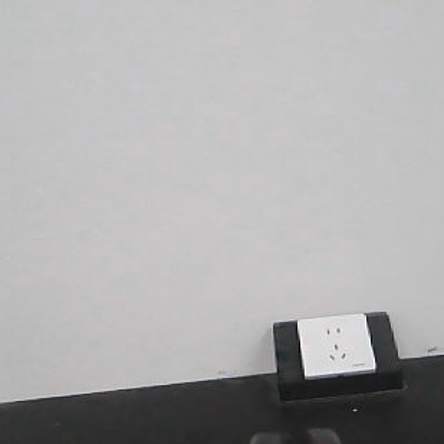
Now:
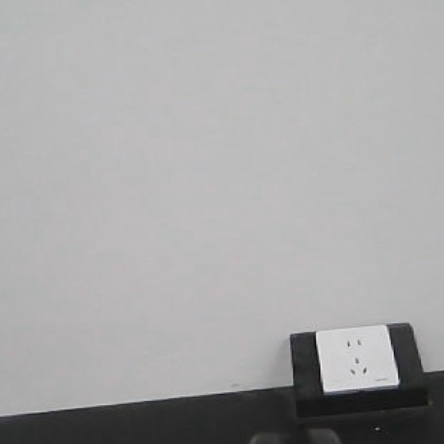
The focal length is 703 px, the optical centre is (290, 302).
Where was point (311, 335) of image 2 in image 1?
[292, 324]
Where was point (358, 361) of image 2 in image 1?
[337, 347]
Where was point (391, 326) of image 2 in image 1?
[369, 315]
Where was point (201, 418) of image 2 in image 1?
[189, 403]
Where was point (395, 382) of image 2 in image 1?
[372, 367]
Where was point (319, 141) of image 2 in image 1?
[299, 139]
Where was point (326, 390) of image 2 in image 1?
[307, 375]
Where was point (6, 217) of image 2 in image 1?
[1, 213]
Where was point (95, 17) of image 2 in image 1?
[84, 23]
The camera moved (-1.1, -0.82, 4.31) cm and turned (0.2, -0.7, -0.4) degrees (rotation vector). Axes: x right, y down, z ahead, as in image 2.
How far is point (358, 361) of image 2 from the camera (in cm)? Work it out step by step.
Same point in image 1: (337, 347)
Lens distortion: small
Corrected for the turn = (337, 347) rotated by (-0.2, 0.7, 0.4) degrees = (345, 350)
Shift in x = 345 - 358 = -13 px
Pixels from centre = 345 - 290 = 55 px
Depth = (focal length × move right - pixels from centre × move ahead) / shift = (703 × (-1.1) - 55 × 4.31) / (-13) = (-773.3 - 237.05) / (-13) = -1010.35 / (-13) = 77.7 cm
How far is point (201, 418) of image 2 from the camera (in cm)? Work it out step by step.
Same point in image 1: (189, 403)
Lens distortion: small
Corrected for the turn = (189, 403) rotated by (-0.2, 0.7, 0.4) degrees = (197, 405)
Shift in y = 405 - 418 = -13 px
Pixels from centre = 405 - 302 = 103 px
Depth = (focal length × move down - pixels from centre × move ahead) / shift = (703 × (-0.82) - 103 × 4.31) / (-13) = (-576.46 - 443.93) / (-13) = -1020.39 / (-13) = 78.5 cm
